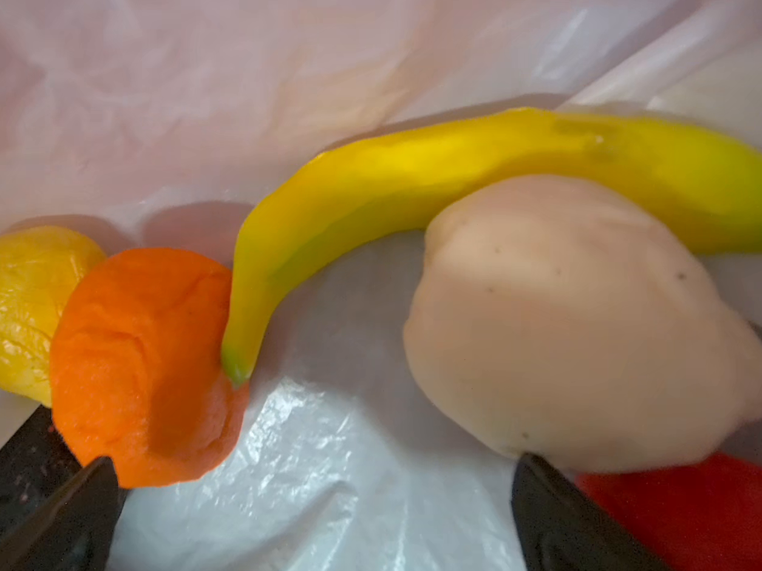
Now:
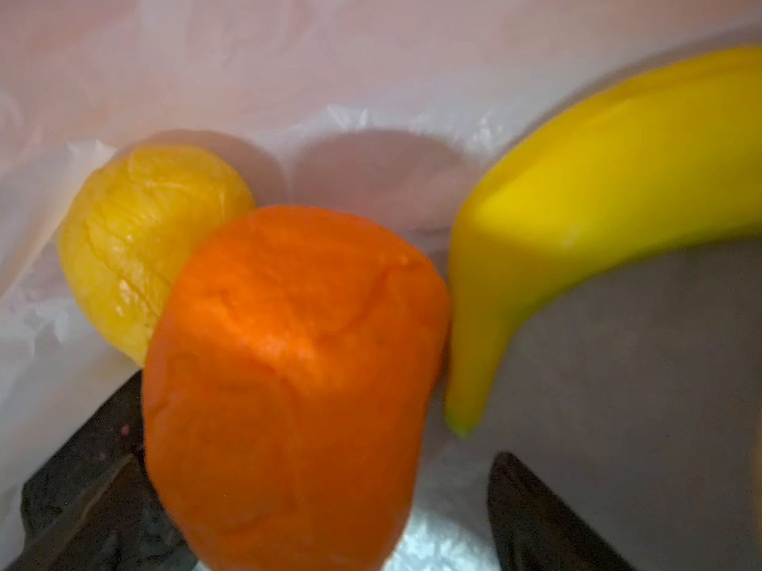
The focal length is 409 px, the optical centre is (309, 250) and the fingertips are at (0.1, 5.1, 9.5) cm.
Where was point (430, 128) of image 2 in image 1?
[235, 197]
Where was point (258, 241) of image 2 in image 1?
[121, 268]
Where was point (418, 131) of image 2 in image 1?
[228, 199]
